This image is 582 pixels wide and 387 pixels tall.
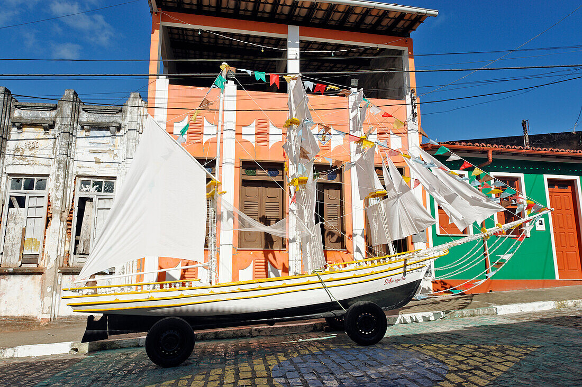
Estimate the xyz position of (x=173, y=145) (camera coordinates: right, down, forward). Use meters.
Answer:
(-2.30, -0.95, 7.12)

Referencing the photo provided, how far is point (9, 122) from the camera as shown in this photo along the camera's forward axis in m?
10.0

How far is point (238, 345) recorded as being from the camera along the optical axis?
23.1ft

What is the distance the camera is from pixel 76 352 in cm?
725

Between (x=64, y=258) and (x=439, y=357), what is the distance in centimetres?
906

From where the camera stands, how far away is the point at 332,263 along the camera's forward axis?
9664 mm

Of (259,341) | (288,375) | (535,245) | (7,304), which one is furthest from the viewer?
(535,245)

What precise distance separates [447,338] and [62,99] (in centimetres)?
1127

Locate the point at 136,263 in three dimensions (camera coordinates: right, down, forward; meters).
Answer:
(-3.97, 1.79, 9.38)

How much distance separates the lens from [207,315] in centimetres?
616

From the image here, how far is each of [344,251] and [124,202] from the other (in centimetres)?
597

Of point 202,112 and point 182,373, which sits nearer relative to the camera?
point 182,373

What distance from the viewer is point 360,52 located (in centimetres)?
1291

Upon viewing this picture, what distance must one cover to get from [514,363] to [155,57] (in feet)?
35.5

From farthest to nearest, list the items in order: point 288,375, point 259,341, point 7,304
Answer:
1. point 7,304
2. point 259,341
3. point 288,375

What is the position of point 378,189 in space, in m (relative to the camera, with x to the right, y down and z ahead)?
(2.04, -0.10, 8.49)

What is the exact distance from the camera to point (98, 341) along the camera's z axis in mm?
7512

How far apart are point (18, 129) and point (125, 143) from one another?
2899 millimetres

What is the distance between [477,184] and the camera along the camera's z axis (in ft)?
28.7

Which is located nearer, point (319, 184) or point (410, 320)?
point (410, 320)

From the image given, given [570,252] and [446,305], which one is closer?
[446,305]

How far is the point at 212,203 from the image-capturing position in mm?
8039

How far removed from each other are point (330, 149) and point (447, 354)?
668 centimetres
